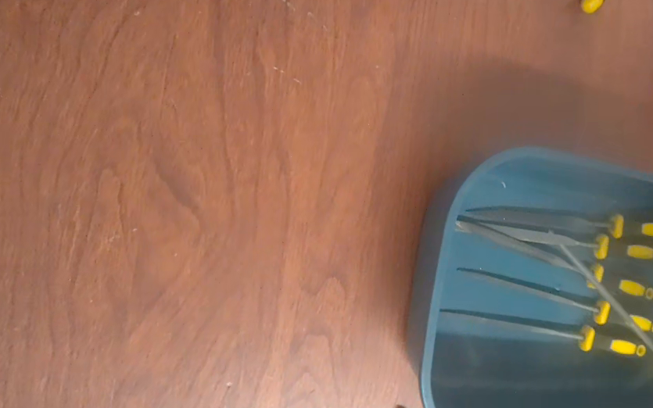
How long would a straight line from the spot at (123, 224) to the spot at (637, 109) be in inches? Roughly is fine. Just the number.
14

Q: distance between the spot at (624, 318) and the spot at (454, 312) in inches? Roughly is fine. Just the number.
5

Where along the depth axis is the spot at (123, 224), counting from the camera in inches? Roughly is fine. Just the number.
12

Could you estimate how far the spot at (637, 109) is from the camera in inches? Roughly is fine. Just the number.
14

Please report the distance between the lens and the spot at (530, 217). (Unit: inches) Roughly is fine. Just the number.
13

Any idea how far the spot at (530, 217) is from the spot at (416, 291) in inches? Roughly is fine. Just the number.
4

How far does the camera sit from the spot at (624, 318) in inches? Roughly is fine. Just the number.
14

